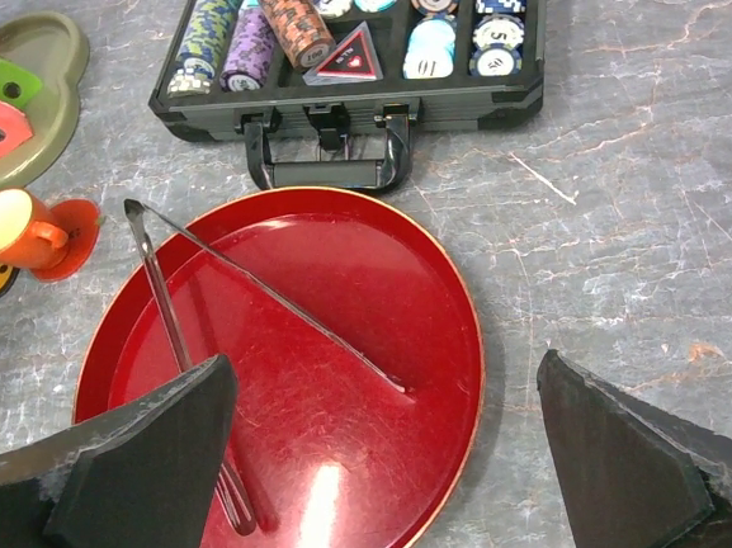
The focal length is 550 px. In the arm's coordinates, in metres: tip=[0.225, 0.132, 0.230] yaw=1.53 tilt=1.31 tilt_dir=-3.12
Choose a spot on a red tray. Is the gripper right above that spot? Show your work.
Red tray: at (348, 450)
Spot straight below the gripper: (463, 465)
Error right in the picture ~ -0.080 m
Error up in the picture ~ 0.015 m
Picture right, in the arm's axes = (cos(yaw), sin(yaw)) = (cos(1.53), sin(1.53)) = (0.041, 0.999)
Picture up, in the arm's axes = (-sin(yaw), cos(yaw)) = (-0.999, 0.041)
Move = error right * picture right + error up * picture up = -0.080 * (0.041, 0.999) + 0.015 * (-0.999, 0.041) = (-0.018, -0.079) m
Target = tip + move = (0.225, 0.132) + (-0.018, -0.079) = (0.207, 0.053) m
Length of the move = sqrt((-0.018)**2 + (-0.079)**2) = 0.081 m
Lined up (within 0.02 m)? 0.081 >= 0.02, so no
